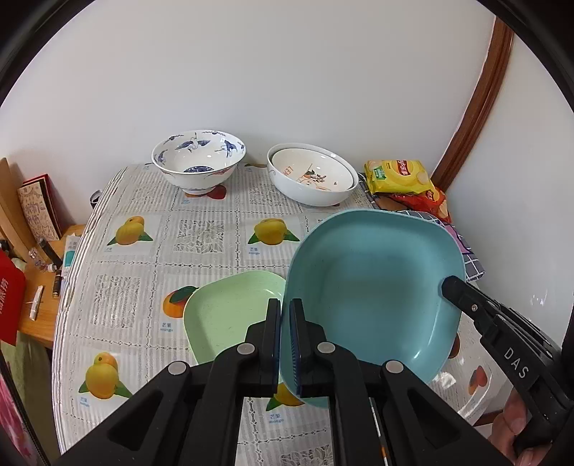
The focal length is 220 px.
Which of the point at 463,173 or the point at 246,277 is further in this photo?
the point at 463,173

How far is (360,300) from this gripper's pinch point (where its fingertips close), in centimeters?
6.2

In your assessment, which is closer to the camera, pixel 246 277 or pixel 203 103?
pixel 246 277

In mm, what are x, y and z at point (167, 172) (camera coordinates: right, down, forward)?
(-187, -125, 305)

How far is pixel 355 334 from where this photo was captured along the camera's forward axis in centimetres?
15.0

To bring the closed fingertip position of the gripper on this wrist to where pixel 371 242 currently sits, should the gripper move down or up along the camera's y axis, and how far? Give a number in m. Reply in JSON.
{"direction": "up", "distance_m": 0.040}

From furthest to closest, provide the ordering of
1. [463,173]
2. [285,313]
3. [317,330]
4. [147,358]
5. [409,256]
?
1. [463,173]
2. [147,358]
3. [409,256]
4. [285,313]
5. [317,330]

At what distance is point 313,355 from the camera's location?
7.5 cm

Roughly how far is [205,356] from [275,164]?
0.380 metres

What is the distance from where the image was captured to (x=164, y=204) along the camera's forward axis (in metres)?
0.363

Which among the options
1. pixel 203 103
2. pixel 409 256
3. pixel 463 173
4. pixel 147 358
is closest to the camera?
pixel 409 256

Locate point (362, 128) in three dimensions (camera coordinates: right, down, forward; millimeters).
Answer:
(204, -314, 483)

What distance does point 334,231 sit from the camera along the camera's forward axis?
0.481ft

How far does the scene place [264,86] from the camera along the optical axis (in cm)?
37.3

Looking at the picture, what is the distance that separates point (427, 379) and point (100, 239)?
0.472m

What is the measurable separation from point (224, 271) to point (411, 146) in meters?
0.632

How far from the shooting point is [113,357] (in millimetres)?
189

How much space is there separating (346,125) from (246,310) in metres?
0.483

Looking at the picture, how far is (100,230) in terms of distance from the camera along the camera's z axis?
0.960ft

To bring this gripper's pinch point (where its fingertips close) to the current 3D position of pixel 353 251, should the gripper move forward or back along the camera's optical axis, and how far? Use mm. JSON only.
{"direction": "forward", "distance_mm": 21}

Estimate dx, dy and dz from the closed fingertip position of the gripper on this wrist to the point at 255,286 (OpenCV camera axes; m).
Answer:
(-0.036, 0.013, 0.152)

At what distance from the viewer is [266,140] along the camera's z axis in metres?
0.476

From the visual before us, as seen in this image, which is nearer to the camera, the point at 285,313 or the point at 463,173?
the point at 285,313

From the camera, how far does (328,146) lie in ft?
1.690

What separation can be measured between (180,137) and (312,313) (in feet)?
1.437

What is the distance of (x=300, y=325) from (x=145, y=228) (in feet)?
1.101

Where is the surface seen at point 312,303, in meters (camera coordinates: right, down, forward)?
(0.019, 0.036, 0.144)
